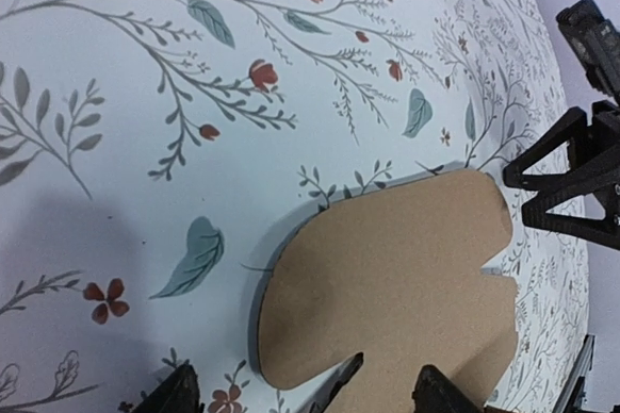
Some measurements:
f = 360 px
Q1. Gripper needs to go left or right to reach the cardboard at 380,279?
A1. Right, that's it.

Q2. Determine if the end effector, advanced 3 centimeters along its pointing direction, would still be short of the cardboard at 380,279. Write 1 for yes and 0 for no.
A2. 1

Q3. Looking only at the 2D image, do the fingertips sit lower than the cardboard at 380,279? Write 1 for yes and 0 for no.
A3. 1.

